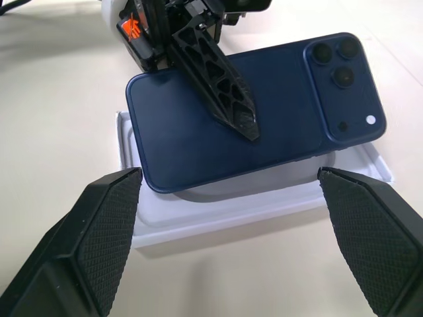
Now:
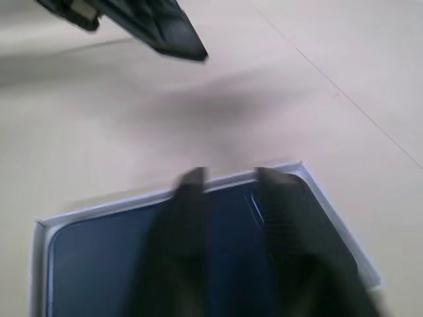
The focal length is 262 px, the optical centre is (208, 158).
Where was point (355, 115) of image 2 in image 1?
[381, 61]
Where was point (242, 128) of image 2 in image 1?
hidden
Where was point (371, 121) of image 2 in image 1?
[397, 66]
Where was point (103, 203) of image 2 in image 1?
hidden
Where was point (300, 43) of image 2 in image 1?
out of view
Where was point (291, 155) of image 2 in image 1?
hidden
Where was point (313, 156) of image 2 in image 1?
hidden
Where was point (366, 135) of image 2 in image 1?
[390, 78]
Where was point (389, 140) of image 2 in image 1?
[412, 84]
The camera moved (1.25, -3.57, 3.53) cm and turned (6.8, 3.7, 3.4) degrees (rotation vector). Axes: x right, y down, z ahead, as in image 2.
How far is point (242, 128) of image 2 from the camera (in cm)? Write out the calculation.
Same point in image 1: hidden, so can't triangulate
Estimated depth ~ 22.1 cm
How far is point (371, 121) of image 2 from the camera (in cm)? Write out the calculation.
Same point in image 1: (397, 66)
Lens distortion: small
With the camera's turn undone = (397, 66) rotated by (-6.8, -3.7, -3.4) degrees = (362, 93)
Shift in y = 93 - 121 = -28 px
Pixels from centre = 93 - 158 = -65 px
Depth = (focal length * move down - pixels from centre * move ahead) / shift = (262 * (-3.57) - (-65) * 3.53) / (-28) = (-935.34 - (-229.45)) / (-28) = -705.89 / (-28) = 25.2 cm
